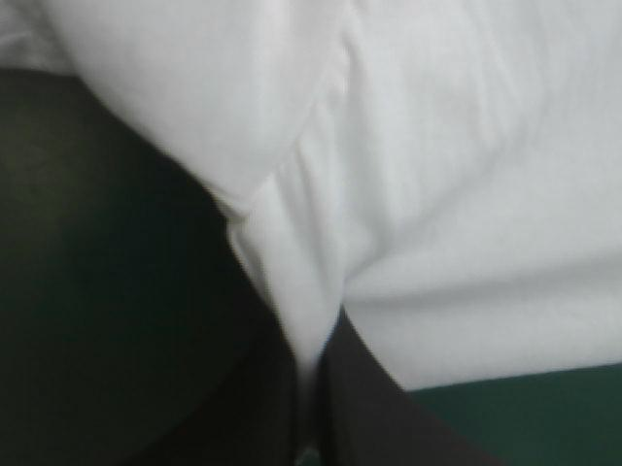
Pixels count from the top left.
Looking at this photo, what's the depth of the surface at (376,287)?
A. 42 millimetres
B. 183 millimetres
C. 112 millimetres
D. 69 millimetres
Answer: C.
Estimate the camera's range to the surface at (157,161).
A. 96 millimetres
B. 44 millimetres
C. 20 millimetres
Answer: A.
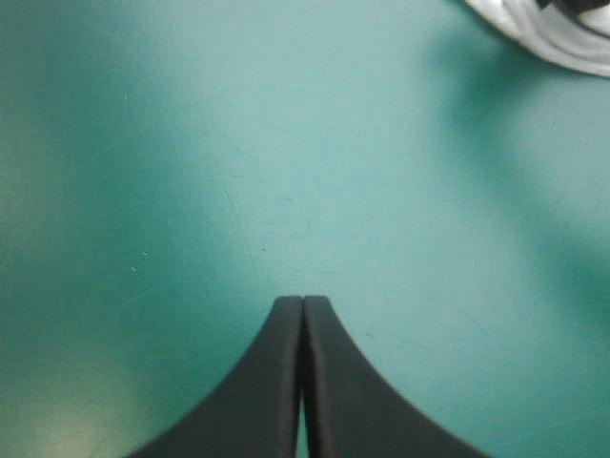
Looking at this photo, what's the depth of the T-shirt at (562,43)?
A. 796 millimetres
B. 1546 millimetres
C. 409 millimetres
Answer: C.
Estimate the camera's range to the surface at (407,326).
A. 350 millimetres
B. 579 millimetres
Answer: A.
